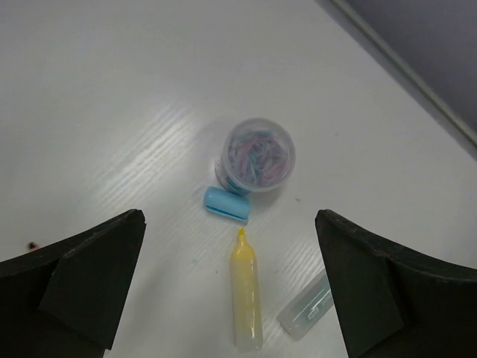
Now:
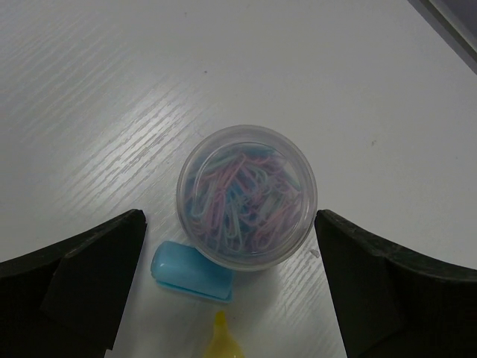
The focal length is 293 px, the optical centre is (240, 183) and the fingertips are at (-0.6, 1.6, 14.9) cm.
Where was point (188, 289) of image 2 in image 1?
[224, 212]
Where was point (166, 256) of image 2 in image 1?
[212, 193]
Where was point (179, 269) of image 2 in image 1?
[219, 199]
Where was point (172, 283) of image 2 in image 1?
[215, 208]
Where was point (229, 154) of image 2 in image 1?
[248, 134]
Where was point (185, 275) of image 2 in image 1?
[223, 203]
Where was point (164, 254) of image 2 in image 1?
[210, 191]
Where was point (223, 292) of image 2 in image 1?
[244, 214]
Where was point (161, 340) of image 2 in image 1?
[206, 245]
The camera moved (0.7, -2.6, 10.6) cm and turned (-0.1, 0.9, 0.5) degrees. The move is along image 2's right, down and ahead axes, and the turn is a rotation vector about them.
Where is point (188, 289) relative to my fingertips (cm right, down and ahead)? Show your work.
In image 1: (224, 212)
Lens distortion: small
Without the rotation = (224, 212) rotated by (0.1, -0.9, -0.5) degrees = (220, 212)
Shift in y = 212 - 289 = -77 px
Pixels from centre = 212 - 183 = 29 px
Depth = (focal length · move down - pixels from centre · move ahead) / shift = (293 · (-2.6) - 29 · 10.6) / (-77) = (-761.8 - 307.4) / (-77) = -1069.2 / (-77) = 13.9 cm
Right of the camera = (x - centre x) · depth / focal length = (188 - 240) · 13.9 / 293 = -2.5 cm
Down from the camera = (y - centre y) · depth / focal length = (289 - 183) · 13.9 / 293 = 5.0 cm
Offset = (right, down, depth) - fingertips = (-2.5, 5.0, 13.9) - (-0.6, 1.6, 14.9) = (-1.9, 3.4, -1.0) cm
Between the fingers? maybe
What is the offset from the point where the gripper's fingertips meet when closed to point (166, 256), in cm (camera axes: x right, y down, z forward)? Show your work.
In image 1: (212, 193)
Lens distortion: small
Without the rotation = (212, 193) rotated by (0.1, -0.9, -0.5) degrees = (207, 193)
Shift in y = 193 - 256 = -63 px
Pixels from centre = 193 - 183 = 10 px
Depth = (focal length · move down - pixels from centre · move ahead) / shift = (293 · (-2.6) - 10 · 10.6) / (-63) = (-761.8 - 106) / (-63) = -867.8 / (-63) = 13.8 cm
Right of the camera = (x - centre x) · depth / focal length = (166 - 240) · 13.8 / 293 = -3.5 cm
Down from the camera = (y - centre y) · depth / focal length = (256 - 183) · 13.8 / 293 = 3.4 cm
Offset = (right, down, depth) - fingertips = (-3.5, 3.4, 13.8) - (-0.6, 1.6, 14.9) = (-2.9, 1.8, -1.1) cm
Between the fingers? maybe
